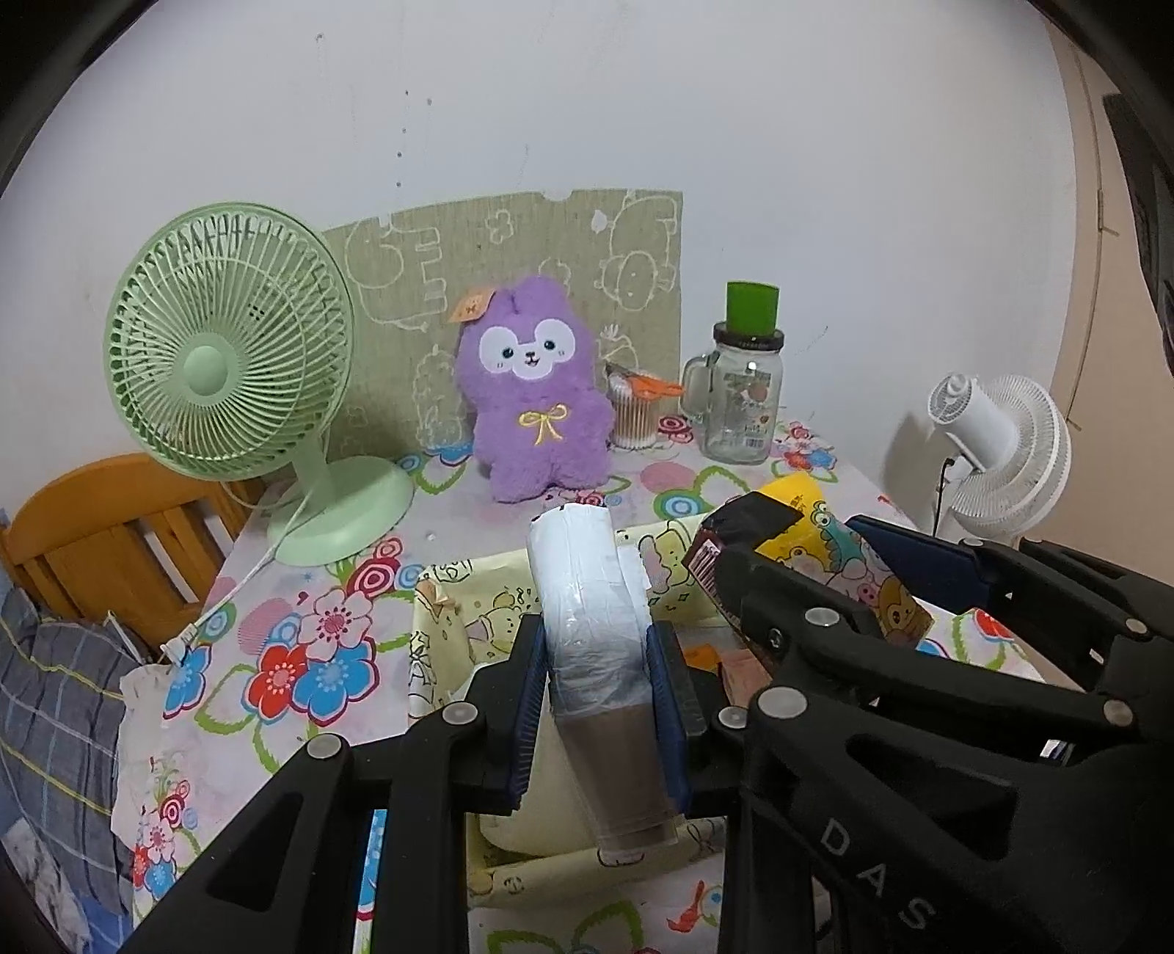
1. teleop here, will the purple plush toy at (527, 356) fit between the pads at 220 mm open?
yep
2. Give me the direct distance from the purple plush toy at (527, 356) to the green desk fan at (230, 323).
roughly 260 mm
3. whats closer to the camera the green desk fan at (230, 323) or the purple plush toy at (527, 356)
the green desk fan
